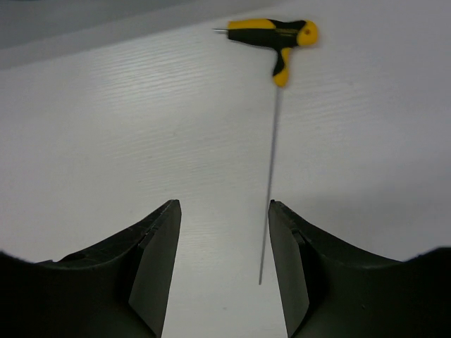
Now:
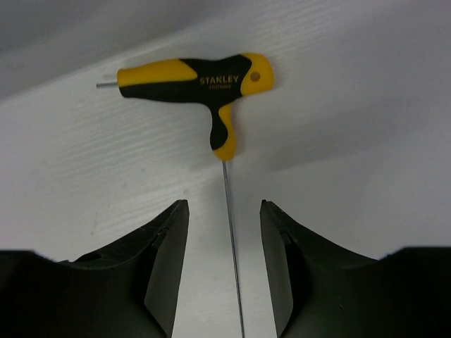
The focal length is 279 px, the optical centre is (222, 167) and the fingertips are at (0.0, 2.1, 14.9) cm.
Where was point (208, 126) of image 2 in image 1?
[271, 65]
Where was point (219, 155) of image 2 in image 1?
[276, 80]
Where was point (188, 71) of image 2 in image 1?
[270, 24]
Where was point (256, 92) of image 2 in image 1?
[306, 45]
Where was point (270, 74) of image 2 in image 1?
[315, 32]
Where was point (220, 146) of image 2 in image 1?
[278, 72]
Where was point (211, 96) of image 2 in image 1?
[279, 42]
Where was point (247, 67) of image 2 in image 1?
[303, 24]
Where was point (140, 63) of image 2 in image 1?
[243, 19]
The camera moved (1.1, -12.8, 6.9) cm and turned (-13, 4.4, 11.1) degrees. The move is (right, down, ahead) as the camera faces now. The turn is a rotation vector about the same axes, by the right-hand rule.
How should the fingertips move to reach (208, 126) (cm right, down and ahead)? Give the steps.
Match in image 1: (271, 65)
Lens distortion: small
With the camera's turn undone = (271, 65) rotated by (13, -4.4, -11.1) degrees = (224, -20)
Shift in y = -20 - 126 = -146 px
Pixels from centre = -20 - 167 = -187 px
Depth = (focal length × move down - pixels from centre × move ahead) / shift = (279 × (-12.8) - (-187) × 6.9) / (-146) = (-3571.2 - (-1290.3)) / (-146) = -2280.9 / (-146) = 15.6 cm
Right of the camera = (x - centre x) × depth / focal length = (208 - 222) × 15.6 / 279 = -0.8 cm
Down from the camera = (y - centre y) × depth / focal length = (126 - 167) × 15.6 / 279 = -2.3 cm
Offset = (right, down, depth) - fingertips = (-0.8, -2.3, 15.6) - (0.0, 2.1, 14.9) = (-0.8, -4.4, 0.7) cm
Would closing now pinch that exact spot? no
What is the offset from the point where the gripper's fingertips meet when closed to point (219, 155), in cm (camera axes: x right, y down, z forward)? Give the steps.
Match in image 1: (276, 80)
Lens distortion: small
With the camera's turn undone = (276, 80) rotated by (13, -4.4, -11.1) degrees = (233, -2)
Shift in y = -2 - 155 = -157 px
Pixels from centre = -2 - 167 = -169 px
Depth = (focal length × move down - pixels from centre × move ahead) / shift = (279 × (-12.8) - (-169) × 6.9) / (-157) = (-3571.2 - (-1166.1)) / (-157) = -2405.1 / (-157) = 15.3 cm
Right of the camera = (x - centre x) × depth / focal length = (219 - 222) × 15.3 / 279 = -0.2 cm
Down from the camera = (y - centre y) × depth / focal length = (155 - 167) × 15.3 / 279 = -0.7 cm
Offset = (right, down, depth) - fingertips = (-0.2, -0.7, 15.3) - (0.0, 2.1, 14.9) = (-0.2, -2.8, 0.4) cm
Would closing now pinch that exact spot? no
